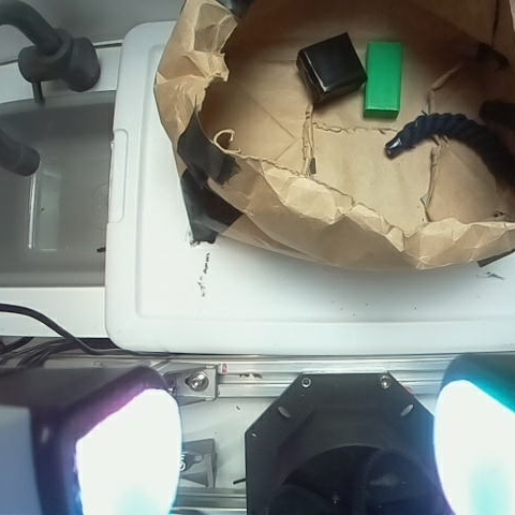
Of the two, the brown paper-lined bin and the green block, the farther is the green block.
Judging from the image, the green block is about 7 centimeters long.
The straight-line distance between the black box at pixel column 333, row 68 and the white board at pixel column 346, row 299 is 19 centimeters.
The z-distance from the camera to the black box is 28 centimeters.
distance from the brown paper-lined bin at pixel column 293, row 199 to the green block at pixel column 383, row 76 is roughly 18 centimeters
